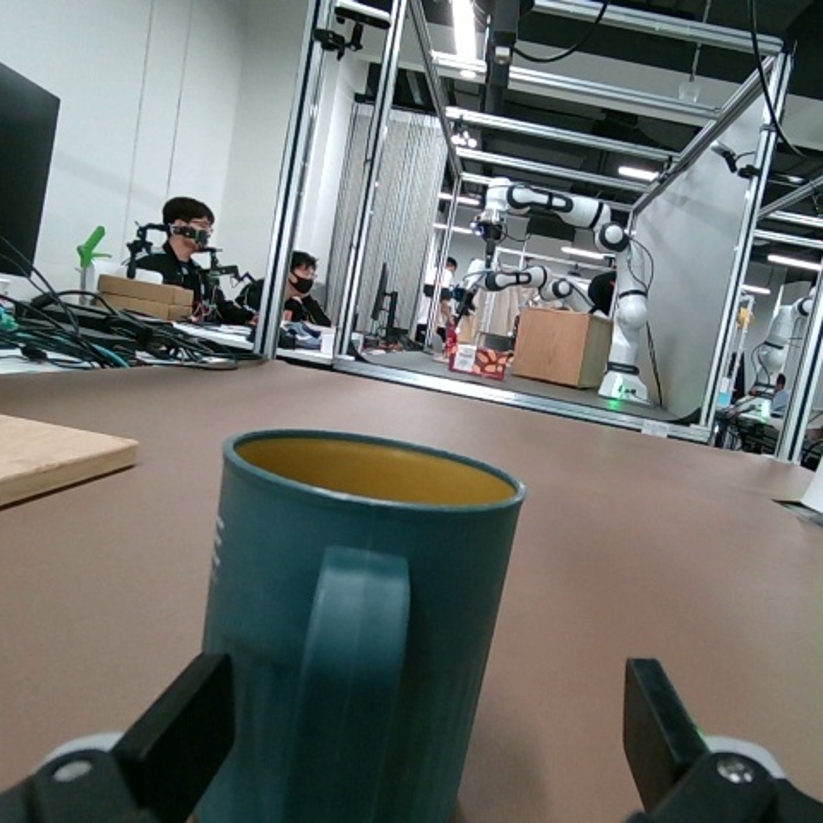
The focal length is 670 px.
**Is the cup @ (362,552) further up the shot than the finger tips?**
Yes.

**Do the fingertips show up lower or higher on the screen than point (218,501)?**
The fingertips are lower in the frame.

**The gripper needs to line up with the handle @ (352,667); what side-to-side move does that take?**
Close to 0.5 in to the left.

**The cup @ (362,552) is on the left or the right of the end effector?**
Looks like left.

